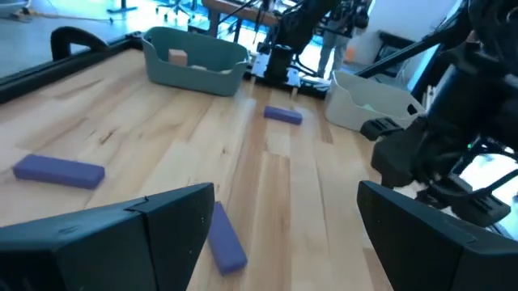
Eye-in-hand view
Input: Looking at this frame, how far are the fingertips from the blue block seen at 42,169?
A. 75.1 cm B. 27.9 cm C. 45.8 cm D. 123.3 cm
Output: B
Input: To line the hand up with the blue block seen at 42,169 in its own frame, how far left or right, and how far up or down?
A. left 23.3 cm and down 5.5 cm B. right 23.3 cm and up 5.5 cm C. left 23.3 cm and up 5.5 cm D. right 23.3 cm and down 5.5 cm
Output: A
